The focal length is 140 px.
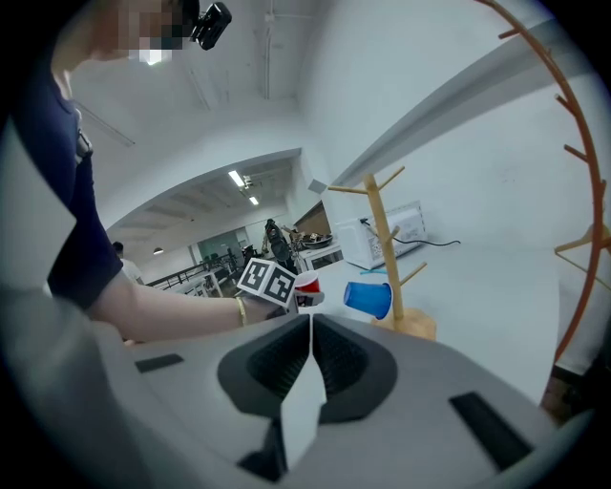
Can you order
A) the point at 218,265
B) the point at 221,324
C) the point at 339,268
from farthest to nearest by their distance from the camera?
the point at 218,265, the point at 339,268, the point at 221,324

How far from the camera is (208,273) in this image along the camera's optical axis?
3102mm

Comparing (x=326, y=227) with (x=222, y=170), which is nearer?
(x=222, y=170)

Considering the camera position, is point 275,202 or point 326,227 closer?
point 326,227

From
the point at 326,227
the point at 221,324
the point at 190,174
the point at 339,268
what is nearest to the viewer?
the point at 221,324

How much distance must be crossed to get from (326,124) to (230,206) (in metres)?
4.80

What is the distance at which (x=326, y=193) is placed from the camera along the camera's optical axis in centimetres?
196.5

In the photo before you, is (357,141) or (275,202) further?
(275,202)

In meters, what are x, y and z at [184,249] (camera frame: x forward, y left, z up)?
(4.439, 4.816, -0.318)

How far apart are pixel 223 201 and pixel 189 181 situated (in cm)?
370.9

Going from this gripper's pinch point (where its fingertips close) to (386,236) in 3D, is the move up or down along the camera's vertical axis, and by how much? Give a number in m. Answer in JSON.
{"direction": "up", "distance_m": 0.062}

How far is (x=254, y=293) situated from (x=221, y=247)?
559.3 centimetres

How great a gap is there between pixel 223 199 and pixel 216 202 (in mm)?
339

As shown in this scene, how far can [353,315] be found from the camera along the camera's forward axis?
0.38m

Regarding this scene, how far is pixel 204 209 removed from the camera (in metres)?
4.63

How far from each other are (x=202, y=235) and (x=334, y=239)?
5125 mm

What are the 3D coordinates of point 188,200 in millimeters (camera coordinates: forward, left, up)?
(3759, 3997, 1352)

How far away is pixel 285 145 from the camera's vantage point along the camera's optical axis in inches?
70.06

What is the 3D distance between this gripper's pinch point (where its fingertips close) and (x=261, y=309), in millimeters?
188

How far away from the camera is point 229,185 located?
4054 mm

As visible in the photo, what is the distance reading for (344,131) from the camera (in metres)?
1.12

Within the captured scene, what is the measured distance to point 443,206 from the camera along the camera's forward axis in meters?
0.66

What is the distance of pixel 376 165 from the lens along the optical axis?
1108mm

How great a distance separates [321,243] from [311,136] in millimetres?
1546

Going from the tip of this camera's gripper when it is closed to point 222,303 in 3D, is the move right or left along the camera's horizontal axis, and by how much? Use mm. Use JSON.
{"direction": "left", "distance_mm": 147}

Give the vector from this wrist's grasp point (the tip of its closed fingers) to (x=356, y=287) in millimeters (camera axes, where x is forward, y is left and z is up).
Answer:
(144, -91, -33)

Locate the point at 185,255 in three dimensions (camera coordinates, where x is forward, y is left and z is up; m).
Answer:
(4.446, 4.778, -0.537)
